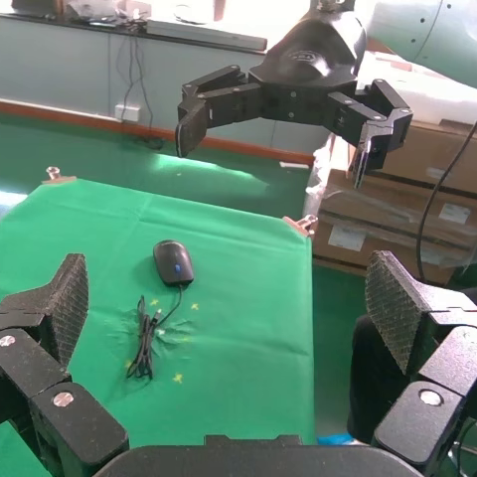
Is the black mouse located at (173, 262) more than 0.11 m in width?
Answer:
nope
